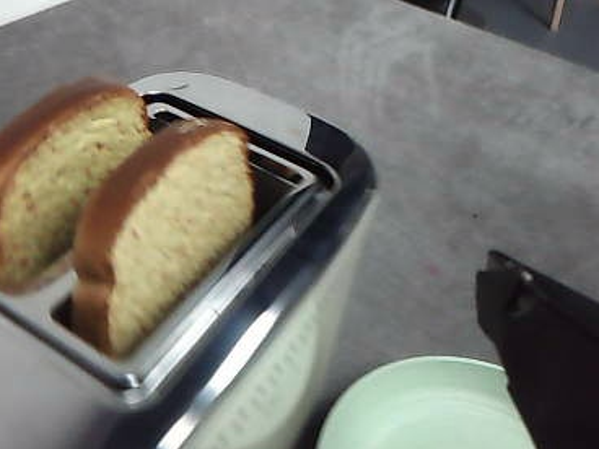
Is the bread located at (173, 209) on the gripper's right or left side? Left.
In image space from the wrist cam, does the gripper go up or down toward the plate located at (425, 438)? Down.
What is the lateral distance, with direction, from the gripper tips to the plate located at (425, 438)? Right: 11.9 centimetres.
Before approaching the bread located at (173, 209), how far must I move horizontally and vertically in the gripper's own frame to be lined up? Left: 2.4 centimetres, then down: 6.2 centimetres.
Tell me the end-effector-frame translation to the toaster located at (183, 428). Left: 1.7 centimetres, then down: 11.0 centimetres, then forward: 8.4 centimetres.
